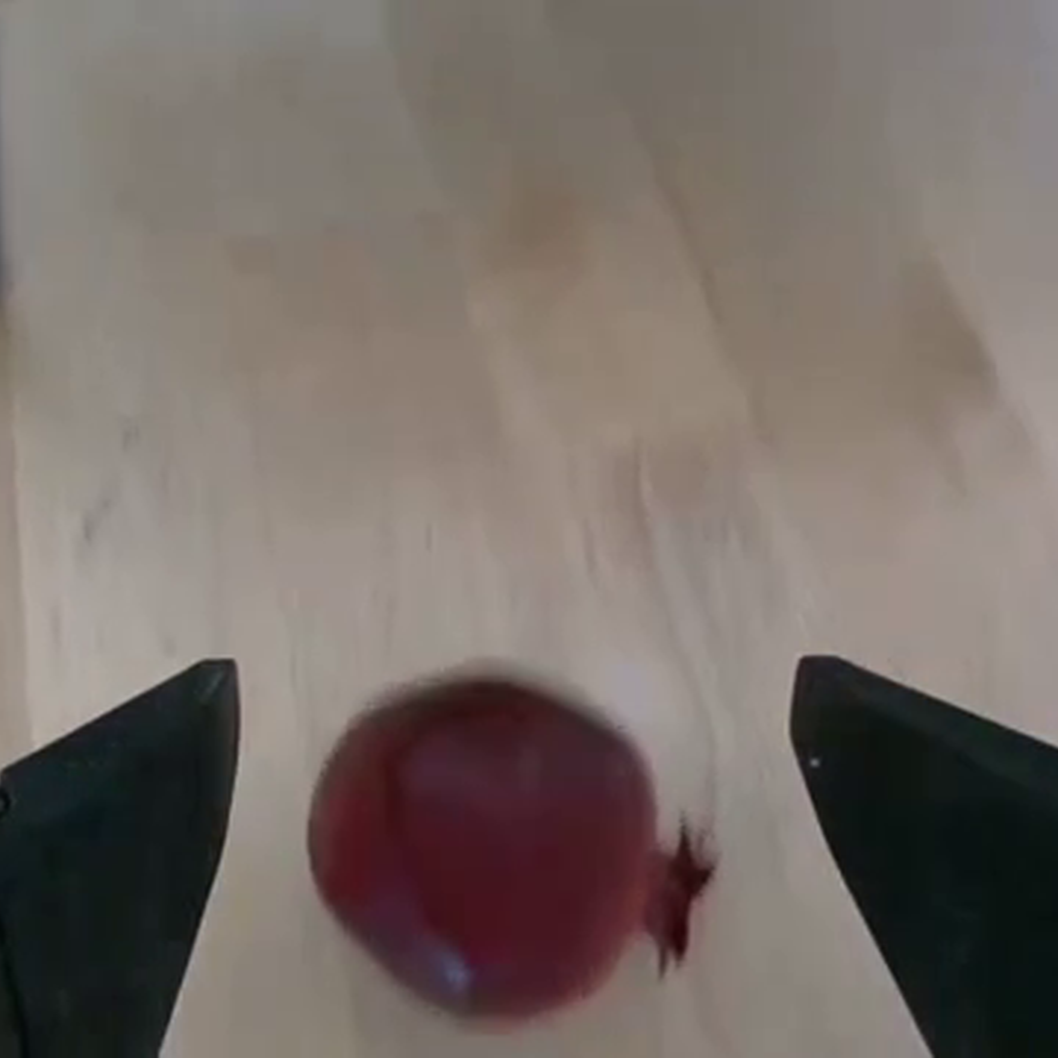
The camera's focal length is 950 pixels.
the dark-red round fruit width across ... 45 mm.
the dark-red round fruit range from camera ... 116 mm.
